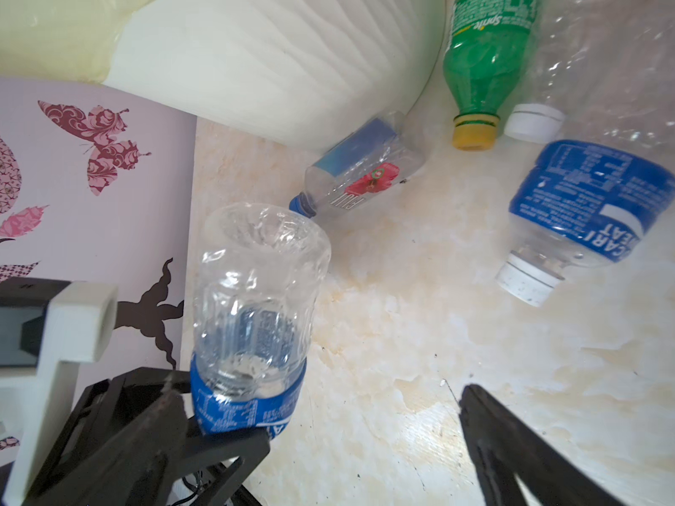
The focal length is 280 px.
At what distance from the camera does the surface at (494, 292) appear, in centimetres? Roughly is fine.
24 cm
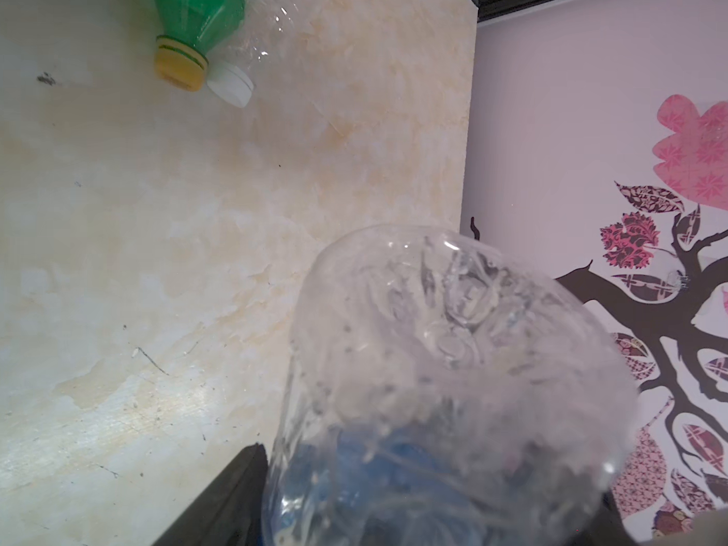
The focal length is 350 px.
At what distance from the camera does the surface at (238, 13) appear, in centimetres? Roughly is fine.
26 cm
